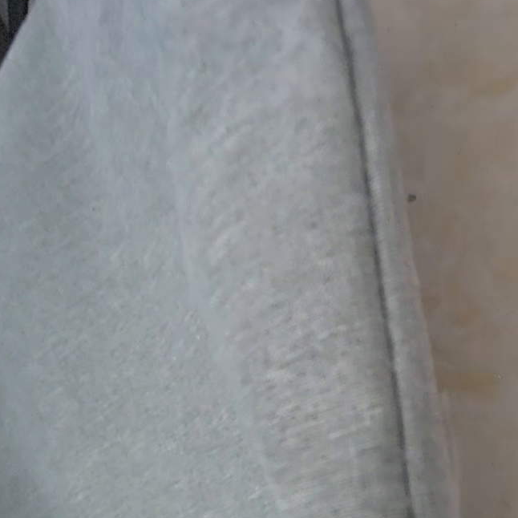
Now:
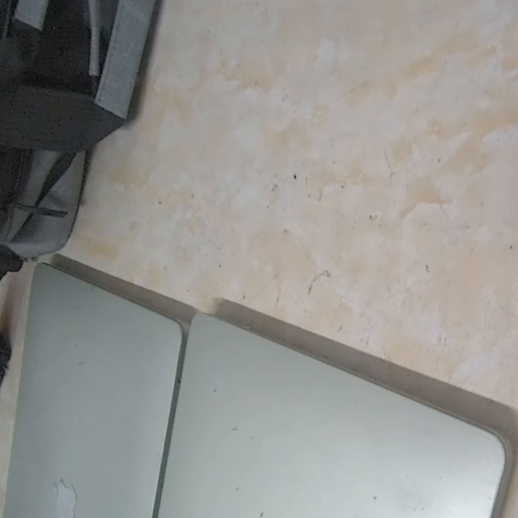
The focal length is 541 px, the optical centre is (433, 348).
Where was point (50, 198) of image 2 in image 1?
out of view
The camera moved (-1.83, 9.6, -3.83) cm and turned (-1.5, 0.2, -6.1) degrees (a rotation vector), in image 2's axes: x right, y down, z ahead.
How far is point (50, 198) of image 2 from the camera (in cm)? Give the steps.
Match in image 1: out of view, so can't triangulate
Depth ≈ 40.1 cm
